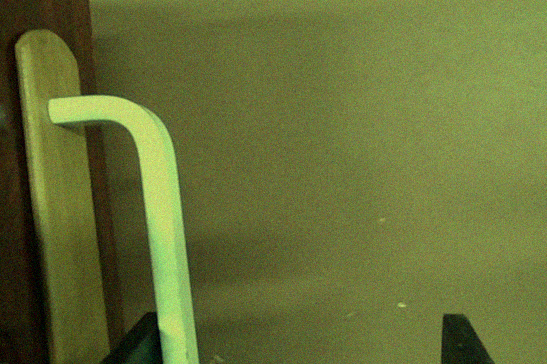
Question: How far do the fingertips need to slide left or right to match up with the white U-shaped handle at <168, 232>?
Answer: Left: 3.8 cm

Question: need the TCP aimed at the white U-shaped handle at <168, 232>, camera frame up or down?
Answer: Up

